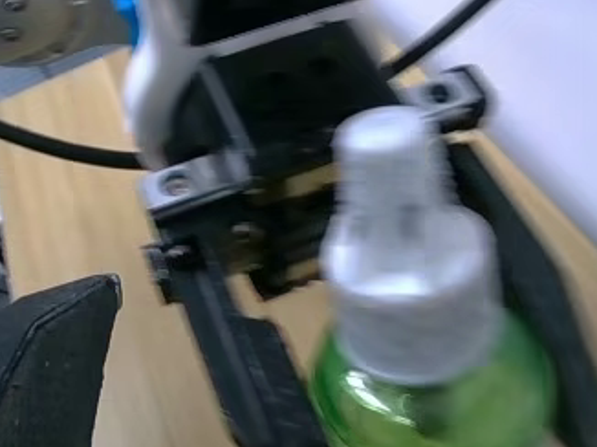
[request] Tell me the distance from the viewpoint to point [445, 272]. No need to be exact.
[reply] 10 centimetres
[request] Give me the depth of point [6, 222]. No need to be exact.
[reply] 46 centimetres
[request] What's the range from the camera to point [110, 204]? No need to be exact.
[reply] 44 centimetres
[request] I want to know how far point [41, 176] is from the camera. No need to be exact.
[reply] 48 centimetres
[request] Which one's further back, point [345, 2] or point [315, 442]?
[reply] point [345, 2]
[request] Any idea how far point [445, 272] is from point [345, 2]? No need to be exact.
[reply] 6 centimetres
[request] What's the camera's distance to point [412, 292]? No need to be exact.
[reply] 10 centimetres
